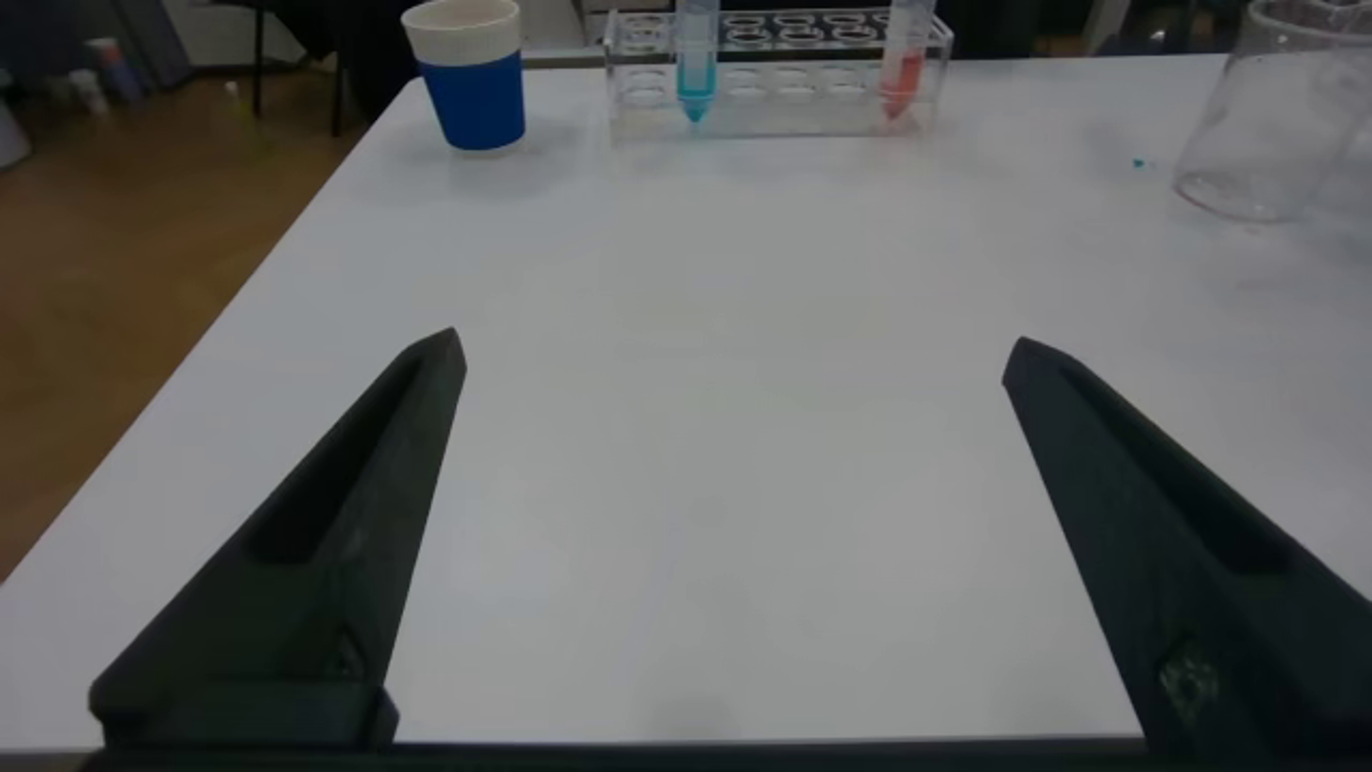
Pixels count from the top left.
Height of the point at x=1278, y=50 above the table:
9.4 cm
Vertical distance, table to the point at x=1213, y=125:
4.7 cm
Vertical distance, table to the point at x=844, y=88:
3.3 cm
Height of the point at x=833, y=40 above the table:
5.5 cm
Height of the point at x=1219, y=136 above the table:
4.4 cm
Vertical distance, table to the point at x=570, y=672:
0.0 cm
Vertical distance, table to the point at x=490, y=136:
1.6 cm
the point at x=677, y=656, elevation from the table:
0.0 cm
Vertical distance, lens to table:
22.3 cm
